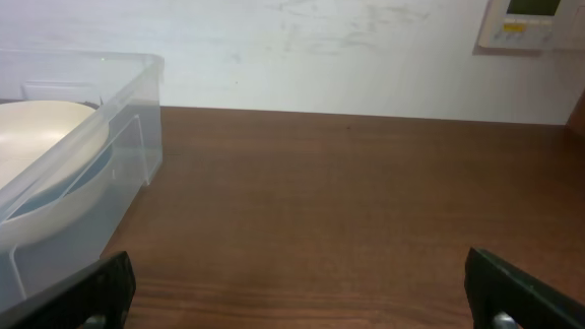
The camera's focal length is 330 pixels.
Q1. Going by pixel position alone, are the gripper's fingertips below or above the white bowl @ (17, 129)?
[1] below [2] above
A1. 1

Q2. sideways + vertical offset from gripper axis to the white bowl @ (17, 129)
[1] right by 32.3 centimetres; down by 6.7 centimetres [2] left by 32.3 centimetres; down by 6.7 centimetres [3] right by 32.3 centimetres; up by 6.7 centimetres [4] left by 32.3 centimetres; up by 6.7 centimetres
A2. 2

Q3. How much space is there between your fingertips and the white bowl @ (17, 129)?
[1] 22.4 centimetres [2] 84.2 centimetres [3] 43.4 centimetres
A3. 3

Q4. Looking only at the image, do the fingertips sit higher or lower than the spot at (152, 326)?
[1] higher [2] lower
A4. 1

